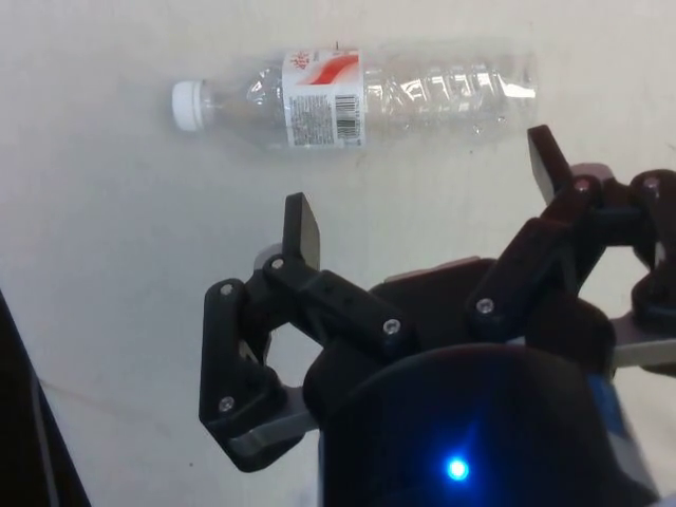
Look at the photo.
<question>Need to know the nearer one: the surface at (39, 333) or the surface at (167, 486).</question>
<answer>the surface at (39, 333)</answer>
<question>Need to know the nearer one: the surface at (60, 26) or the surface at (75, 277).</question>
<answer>the surface at (60, 26)</answer>
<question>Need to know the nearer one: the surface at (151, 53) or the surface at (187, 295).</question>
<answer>the surface at (151, 53)</answer>
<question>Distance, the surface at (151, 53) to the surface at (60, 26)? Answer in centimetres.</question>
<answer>5.8 centimeters</answer>
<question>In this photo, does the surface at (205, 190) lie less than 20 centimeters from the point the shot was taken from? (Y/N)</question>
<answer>N</answer>
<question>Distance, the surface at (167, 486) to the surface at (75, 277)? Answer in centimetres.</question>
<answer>28.1 centimeters</answer>
